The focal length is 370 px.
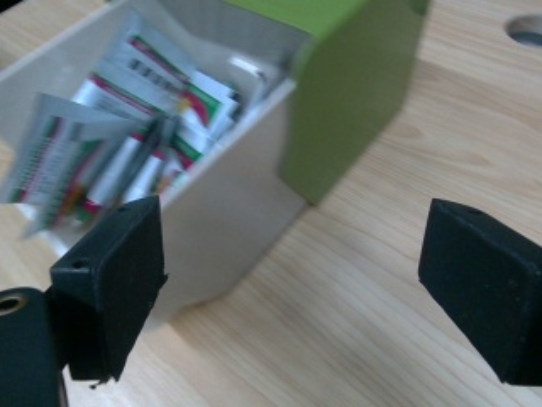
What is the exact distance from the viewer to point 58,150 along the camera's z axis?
18.9cm

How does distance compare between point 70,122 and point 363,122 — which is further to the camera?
point 363,122

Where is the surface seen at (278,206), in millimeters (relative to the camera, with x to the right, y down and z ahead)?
(4, 1, 215)

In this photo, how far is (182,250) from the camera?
0.159 metres

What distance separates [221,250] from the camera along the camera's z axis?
7.41 inches

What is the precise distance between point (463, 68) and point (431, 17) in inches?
3.10

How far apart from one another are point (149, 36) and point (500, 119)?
25.6 cm

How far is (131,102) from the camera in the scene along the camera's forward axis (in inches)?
8.91

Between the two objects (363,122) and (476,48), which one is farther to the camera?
(476,48)

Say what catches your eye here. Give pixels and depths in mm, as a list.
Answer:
- packets (116,128): 206 mm
- box wall (227,211): 172 mm

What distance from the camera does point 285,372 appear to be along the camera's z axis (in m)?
0.200

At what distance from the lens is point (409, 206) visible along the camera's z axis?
24.9 cm

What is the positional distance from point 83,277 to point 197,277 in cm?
12.5

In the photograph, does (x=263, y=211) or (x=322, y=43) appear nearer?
(x=322, y=43)

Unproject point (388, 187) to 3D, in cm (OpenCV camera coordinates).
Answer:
(8.1, -1.1, 25.9)

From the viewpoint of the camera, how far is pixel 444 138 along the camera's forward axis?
0.277 meters

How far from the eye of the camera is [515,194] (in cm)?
24.6

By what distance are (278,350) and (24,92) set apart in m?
0.200
